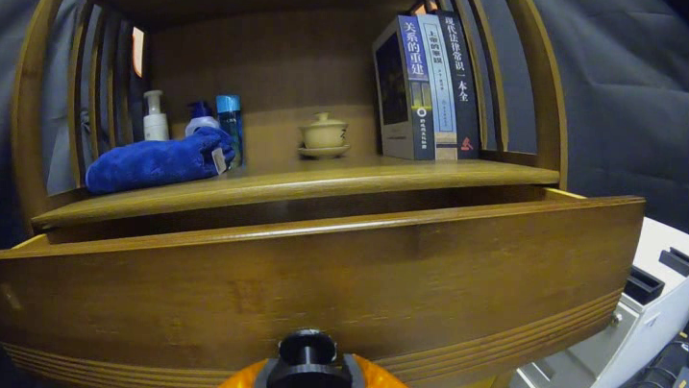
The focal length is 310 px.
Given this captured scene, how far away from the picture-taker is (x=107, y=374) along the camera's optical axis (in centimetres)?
12.5

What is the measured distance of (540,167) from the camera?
31.7 cm

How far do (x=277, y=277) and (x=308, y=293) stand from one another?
1.8 centimetres

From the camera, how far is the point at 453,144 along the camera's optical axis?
0.43 m

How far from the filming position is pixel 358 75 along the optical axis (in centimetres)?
60.5

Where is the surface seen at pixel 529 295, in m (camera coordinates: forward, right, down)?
(0.165, 0.120, 0.067)

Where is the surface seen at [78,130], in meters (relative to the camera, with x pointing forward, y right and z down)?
(0.297, -0.342, -0.117)

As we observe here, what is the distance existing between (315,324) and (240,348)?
0.04 metres

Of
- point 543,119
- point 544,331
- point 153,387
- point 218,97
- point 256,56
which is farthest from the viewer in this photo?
point 256,56

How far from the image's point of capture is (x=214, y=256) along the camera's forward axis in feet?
0.43

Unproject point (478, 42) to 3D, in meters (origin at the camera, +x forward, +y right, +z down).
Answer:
(0.399, 0.208, -0.274)

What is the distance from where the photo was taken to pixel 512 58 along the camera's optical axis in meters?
0.92

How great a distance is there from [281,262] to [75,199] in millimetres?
343

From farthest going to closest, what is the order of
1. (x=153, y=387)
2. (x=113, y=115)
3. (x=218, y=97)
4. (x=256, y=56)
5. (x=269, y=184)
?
(x=256, y=56), (x=218, y=97), (x=113, y=115), (x=269, y=184), (x=153, y=387)

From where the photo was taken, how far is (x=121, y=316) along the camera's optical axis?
0.413 feet

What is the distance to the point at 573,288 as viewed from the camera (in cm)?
17.4

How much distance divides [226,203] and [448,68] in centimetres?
36.9

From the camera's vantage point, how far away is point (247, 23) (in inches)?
21.65

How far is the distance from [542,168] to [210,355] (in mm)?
376

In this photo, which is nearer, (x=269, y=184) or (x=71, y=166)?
(x=269, y=184)

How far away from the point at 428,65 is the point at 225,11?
0.43 m

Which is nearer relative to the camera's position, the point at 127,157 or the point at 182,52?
the point at 127,157

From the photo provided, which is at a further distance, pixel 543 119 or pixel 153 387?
pixel 543 119
